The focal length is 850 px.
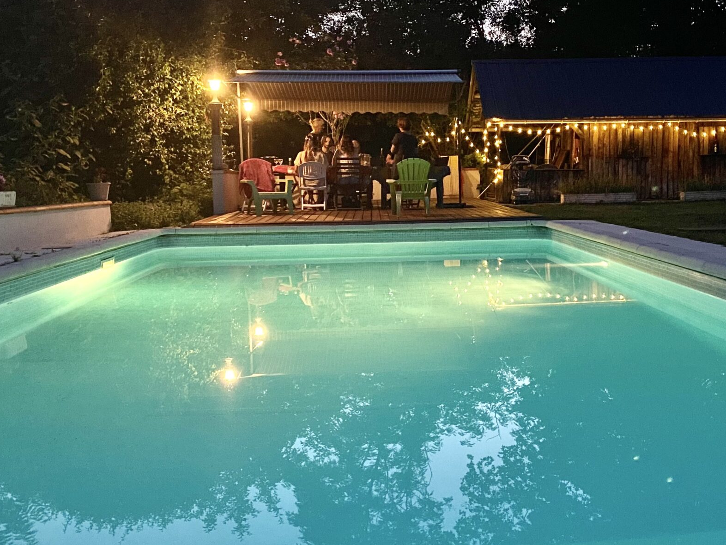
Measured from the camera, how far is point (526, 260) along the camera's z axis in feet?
33.9

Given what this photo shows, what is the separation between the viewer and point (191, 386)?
4.72 metres

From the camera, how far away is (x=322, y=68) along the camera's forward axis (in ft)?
76.1

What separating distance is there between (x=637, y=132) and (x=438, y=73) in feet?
23.3

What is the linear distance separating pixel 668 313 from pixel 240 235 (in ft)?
20.4

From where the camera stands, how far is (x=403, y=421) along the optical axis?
12.9ft

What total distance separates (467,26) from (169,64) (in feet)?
56.6

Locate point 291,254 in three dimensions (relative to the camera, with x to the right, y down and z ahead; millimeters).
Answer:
(-930, -229, 11250)

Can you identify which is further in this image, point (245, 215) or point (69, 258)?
point (245, 215)

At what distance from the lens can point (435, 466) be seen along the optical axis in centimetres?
338

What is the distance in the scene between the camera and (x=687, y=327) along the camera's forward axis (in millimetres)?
6033

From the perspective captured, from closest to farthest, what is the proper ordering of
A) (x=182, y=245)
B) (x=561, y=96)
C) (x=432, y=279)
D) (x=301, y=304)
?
(x=301, y=304), (x=432, y=279), (x=182, y=245), (x=561, y=96)

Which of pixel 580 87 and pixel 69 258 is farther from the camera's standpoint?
pixel 580 87

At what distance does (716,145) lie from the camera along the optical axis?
782 inches

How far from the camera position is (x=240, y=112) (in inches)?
623

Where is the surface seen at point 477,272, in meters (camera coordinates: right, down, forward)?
(1.25, 0.00, 9.18)

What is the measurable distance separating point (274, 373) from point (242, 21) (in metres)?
20.1

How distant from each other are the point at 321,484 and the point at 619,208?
46.0ft

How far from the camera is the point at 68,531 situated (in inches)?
113

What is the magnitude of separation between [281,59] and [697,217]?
11813 millimetres

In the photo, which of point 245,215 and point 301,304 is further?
point 245,215

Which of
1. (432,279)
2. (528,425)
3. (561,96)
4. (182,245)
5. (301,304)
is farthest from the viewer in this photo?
(561,96)

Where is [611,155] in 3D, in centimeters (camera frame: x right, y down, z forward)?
(589, -277, 1980)
